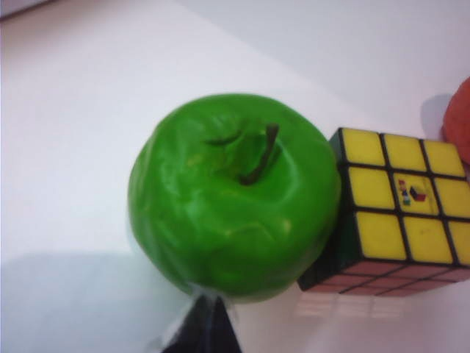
From the camera's view, relative to the cube near (399, 243), the apple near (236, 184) is on the left.
The apple is the target; the vertical direction the cube near (399, 243) needs to travel in the image is up.
